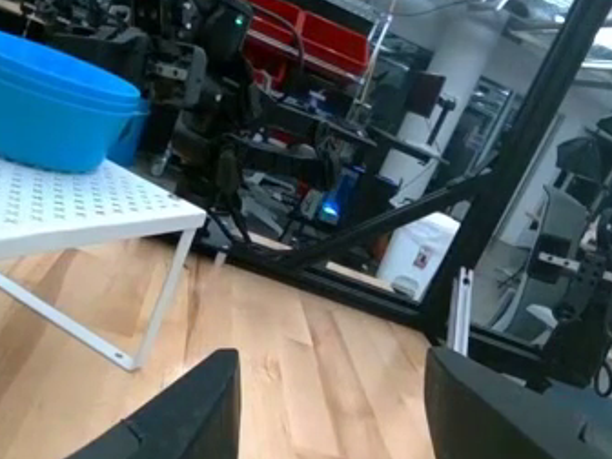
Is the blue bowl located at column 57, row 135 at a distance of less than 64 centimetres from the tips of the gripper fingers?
Yes
